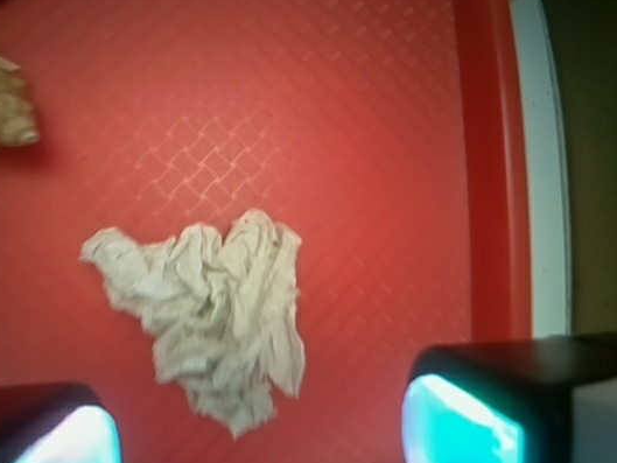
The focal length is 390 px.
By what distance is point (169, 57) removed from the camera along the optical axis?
13.4cm

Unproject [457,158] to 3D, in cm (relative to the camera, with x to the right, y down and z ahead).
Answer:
(6.3, -3.1, 17.0)

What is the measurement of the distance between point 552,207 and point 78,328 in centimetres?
20.9

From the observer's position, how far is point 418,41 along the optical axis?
0.168m

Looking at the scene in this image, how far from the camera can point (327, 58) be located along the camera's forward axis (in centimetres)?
15.4

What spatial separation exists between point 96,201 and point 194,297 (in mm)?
49

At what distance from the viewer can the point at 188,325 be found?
11.0 cm

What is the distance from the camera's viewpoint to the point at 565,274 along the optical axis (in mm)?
190

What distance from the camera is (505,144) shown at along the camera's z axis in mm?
159

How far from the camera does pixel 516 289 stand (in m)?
0.155

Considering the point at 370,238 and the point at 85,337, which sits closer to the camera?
the point at 85,337

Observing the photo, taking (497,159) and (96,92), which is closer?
(96,92)

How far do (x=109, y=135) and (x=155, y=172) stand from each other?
0.065ft

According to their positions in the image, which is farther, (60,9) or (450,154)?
(450,154)

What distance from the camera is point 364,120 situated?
0.515 ft

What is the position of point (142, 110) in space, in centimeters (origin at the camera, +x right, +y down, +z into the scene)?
(-5.7, -4.3, 12.9)

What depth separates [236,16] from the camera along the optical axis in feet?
0.470

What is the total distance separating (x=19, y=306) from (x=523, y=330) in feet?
0.605

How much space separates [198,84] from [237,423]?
11.6 cm

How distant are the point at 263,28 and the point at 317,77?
28 mm

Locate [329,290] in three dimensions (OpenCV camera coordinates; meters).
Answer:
(0.008, 0.022, 0.147)
